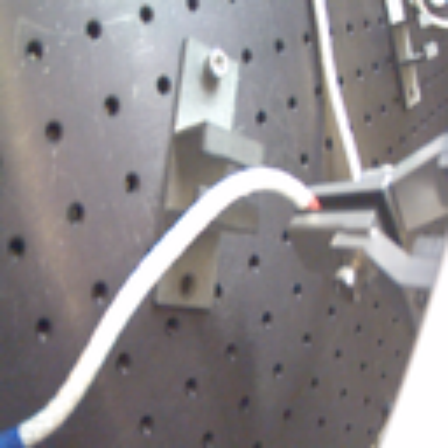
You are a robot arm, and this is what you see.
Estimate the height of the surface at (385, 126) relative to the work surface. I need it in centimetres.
0.0 centimetres
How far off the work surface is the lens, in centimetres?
13.5 centimetres
